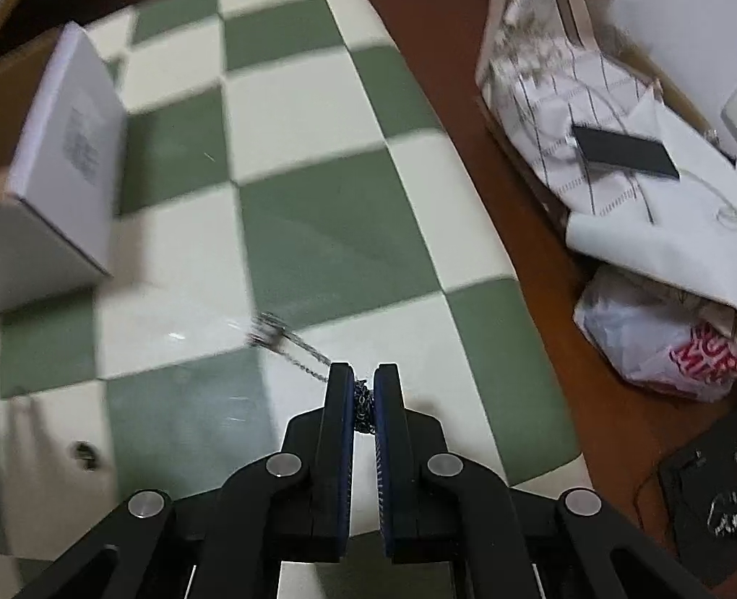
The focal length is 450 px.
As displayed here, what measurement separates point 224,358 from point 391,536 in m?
0.125

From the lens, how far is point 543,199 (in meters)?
0.600

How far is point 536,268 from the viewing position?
0.666 metres

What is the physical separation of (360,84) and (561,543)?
0.756 feet

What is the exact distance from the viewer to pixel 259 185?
203 millimetres

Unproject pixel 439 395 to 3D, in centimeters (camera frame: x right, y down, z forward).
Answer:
(2.7, 3.6, 16.4)

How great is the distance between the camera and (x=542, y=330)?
2.056 feet

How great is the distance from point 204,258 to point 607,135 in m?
0.534

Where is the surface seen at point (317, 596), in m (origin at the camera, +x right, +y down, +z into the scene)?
(-0.018, 0.110, 0.138)

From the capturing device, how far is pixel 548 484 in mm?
148

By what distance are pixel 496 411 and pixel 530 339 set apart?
33 mm

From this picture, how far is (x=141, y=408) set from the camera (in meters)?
0.166

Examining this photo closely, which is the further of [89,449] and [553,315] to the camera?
[553,315]

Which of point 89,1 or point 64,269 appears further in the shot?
point 89,1

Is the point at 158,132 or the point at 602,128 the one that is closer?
the point at 158,132

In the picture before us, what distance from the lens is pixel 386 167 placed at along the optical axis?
0.202 meters

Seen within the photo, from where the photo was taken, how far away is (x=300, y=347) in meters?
0.173
